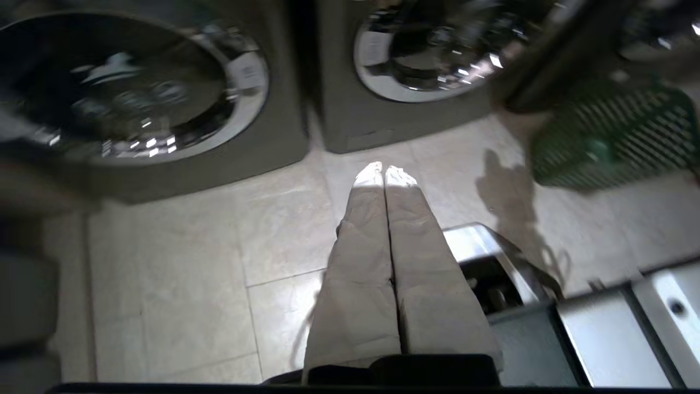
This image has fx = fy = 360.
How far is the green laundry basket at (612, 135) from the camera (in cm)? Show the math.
Real size ≈ 34.1 cm
Endpoints: (606, 79), (619, 184)
Size in pixels = √((619 - 606)² + (184 - 79)²) = 106 px
Distance from the camera = focal length × real size / size in pixels = 360 × 34.1 / 106 = 115.8 cm
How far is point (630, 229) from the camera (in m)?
1.27
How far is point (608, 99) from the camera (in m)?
1.13
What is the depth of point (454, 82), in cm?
97.4
